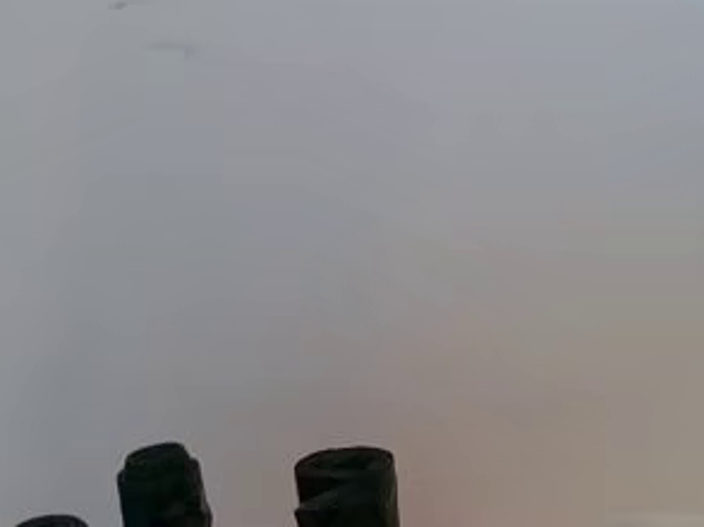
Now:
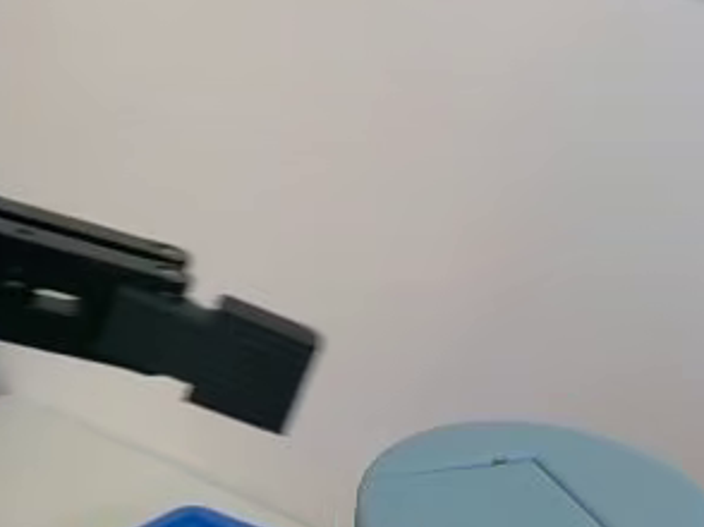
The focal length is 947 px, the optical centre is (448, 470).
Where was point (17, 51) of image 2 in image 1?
out of view
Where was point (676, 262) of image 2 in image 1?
[199, 245]
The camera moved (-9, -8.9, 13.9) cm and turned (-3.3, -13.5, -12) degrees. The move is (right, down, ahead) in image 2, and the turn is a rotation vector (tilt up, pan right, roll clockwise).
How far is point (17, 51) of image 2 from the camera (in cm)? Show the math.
In image 1: out of view, so can't triangulate
Depth ≈ 66.4 cm
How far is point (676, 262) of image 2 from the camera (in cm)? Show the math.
In image 1: (199, 245)
Lens distortion: small
Corrected for the turn = (199, 245) rotated by (3.3, 13.5, 12) degrees = (481, 170)
Shift in x = 481 - 676 = -195 px
Pixels from centre = 481 - 448 = 33 px
Depth = (focal length · move right - pixels from centre · move ahead) / shift = (947 · (-9) - 33 · 13.9) / (-195) = (-8523 - 458.7) / (-195) = -8981.7 / (-195) = 46.1 cm
